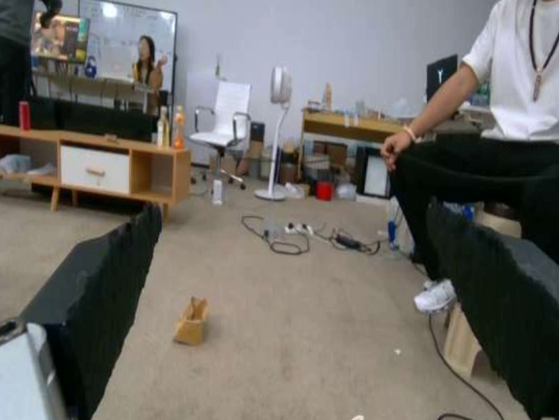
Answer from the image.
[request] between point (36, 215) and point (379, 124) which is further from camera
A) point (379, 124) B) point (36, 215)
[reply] A) point (379, 124)
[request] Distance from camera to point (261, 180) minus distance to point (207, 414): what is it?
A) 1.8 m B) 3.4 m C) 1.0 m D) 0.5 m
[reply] B) 3.4 m
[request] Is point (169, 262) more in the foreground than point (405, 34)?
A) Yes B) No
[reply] A) Yes
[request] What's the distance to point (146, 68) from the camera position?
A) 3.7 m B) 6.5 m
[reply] A) 3.7 m
